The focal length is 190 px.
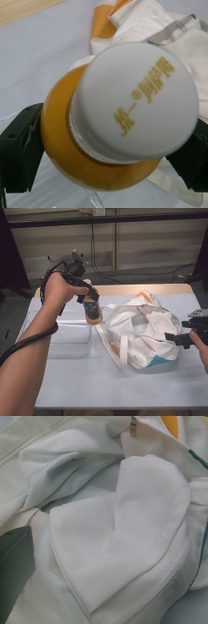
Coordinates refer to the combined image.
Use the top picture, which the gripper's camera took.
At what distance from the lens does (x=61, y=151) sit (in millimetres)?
77

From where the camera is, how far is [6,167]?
0.066 m

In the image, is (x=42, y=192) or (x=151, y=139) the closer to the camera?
(x=151, y=139)

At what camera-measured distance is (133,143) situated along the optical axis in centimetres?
4.7

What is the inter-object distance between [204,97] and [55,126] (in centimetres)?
29.2

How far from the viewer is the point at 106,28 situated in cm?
31.9

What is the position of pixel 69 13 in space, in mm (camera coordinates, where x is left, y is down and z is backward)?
(65, -170, -347)

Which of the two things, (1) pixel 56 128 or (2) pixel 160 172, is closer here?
(1) pixel 56 128

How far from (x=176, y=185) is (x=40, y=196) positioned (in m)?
0.226

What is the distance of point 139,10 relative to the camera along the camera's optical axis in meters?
0.277

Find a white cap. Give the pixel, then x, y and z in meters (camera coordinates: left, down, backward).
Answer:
(134, 108), at (-0.008, 0.001, -0.048)

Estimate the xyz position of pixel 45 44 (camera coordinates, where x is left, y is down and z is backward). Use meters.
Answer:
(0.103, -0.104, -0.321)

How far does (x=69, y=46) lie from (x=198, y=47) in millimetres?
222

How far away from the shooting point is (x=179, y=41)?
0.321m

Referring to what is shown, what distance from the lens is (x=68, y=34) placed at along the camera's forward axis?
0.337m

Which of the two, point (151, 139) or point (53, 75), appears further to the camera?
point (53, 75)

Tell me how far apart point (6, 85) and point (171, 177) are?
1.036 feet

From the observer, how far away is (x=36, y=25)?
0.324 metres
